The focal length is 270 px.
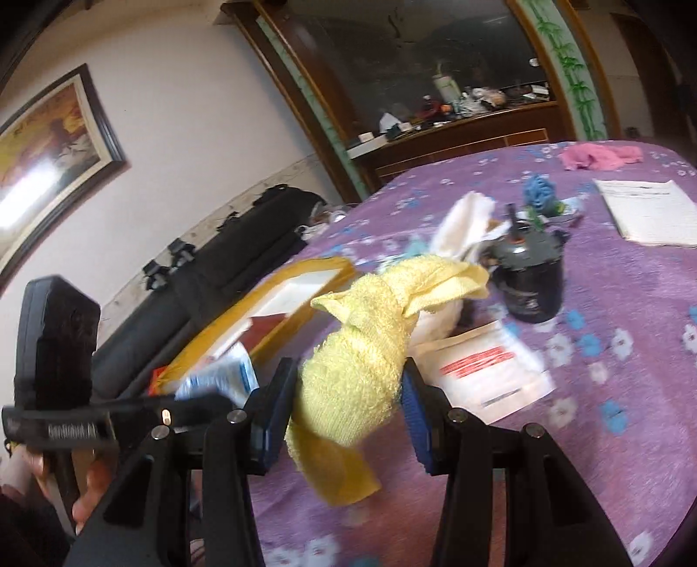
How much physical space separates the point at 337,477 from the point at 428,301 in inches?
3.65

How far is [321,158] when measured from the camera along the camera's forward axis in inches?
61.21

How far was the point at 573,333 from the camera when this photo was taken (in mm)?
134

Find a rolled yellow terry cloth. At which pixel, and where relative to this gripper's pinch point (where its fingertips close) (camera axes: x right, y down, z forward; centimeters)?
[370, 349], offset (0.8, -1.5, -2.7)

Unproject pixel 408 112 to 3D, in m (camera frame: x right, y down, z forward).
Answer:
(0.328, -0.965, 1.173)

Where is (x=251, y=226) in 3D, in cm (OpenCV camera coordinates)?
(-49.8, -34.5, 129.8)

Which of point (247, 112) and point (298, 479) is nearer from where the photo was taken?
point (298, 479)

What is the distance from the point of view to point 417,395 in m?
0.09

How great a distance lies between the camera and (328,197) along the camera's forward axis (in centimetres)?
182.2

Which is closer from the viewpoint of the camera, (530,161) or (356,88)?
(530,161)

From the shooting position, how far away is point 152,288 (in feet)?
3.51

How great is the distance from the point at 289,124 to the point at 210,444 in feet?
6.62

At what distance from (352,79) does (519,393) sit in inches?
67.09

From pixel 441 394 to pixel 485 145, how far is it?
1.18 m

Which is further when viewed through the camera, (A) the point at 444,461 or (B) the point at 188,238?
(B) the point at 188,238

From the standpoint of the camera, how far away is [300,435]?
101mm

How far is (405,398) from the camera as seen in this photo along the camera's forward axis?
98mm

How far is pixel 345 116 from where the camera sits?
4.358 ft
